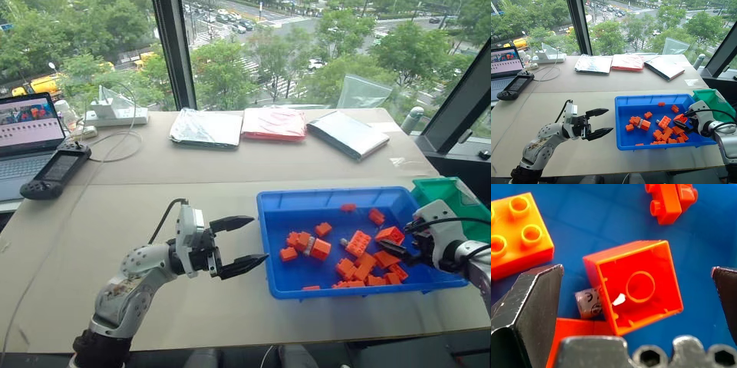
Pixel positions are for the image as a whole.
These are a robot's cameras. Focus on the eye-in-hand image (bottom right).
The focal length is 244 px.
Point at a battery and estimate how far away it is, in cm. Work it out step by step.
Position in the image: (587, 302)
Opposite edges: (585, 289), (592, 317)
Size in pixels = √((592 - 585)² + (317 - 289)²) = 29 px
Actual size ≈ 1.5 cm
Depth = focal length × actual size / size in pixels = 244 × 1.5 / 29 = 12.6 cm
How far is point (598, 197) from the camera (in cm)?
15.4
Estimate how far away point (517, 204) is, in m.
0.12
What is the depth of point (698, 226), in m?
0.16
